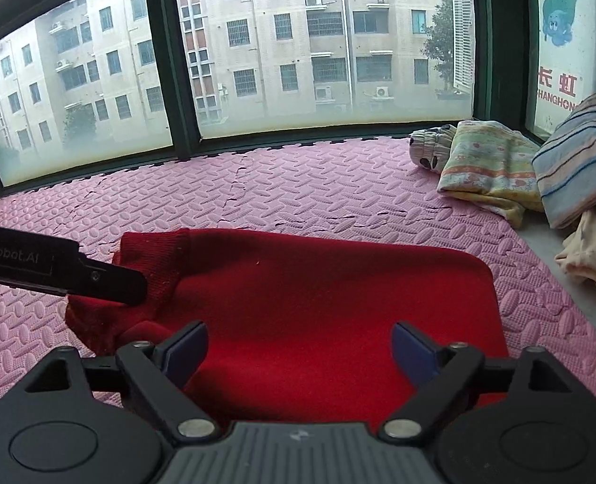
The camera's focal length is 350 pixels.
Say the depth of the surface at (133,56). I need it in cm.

56.2 cm.

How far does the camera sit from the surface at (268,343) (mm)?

172 mm.

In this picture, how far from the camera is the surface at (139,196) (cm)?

50.0 cm.

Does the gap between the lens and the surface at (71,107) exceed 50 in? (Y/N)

N.

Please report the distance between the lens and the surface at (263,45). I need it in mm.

566 mm.

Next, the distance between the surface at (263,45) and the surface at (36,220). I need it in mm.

513 mm.

